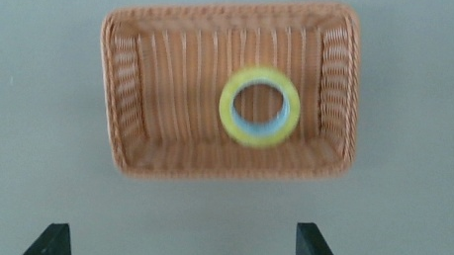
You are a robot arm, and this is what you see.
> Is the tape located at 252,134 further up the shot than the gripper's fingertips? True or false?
True.
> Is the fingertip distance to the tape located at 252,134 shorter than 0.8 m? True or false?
true
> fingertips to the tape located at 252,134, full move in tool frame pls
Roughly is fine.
Right: 0.07 m, down: 0.04 m, forward: 0.37 m.
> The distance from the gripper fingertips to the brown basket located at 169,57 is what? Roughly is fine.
0.42 m.
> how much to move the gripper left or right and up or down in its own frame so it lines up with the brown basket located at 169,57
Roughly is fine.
Left: 0.05 m, up: 0.07 m.
